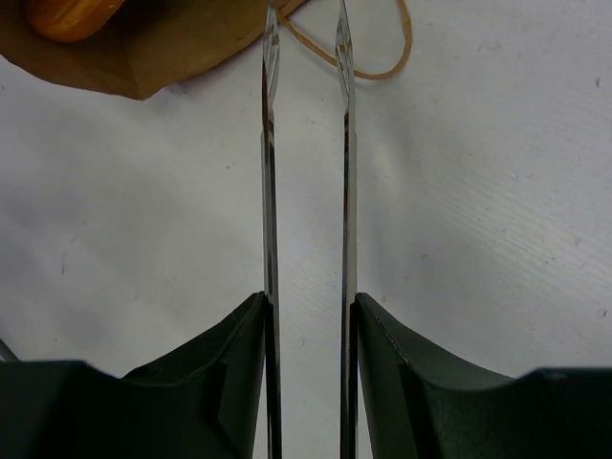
Must the end effector translate rightward to align with the bread? (yes/no) -> no
Along the direction of approach, how far does the bread lie ahead of the tips? -> 17.2 cm forward.
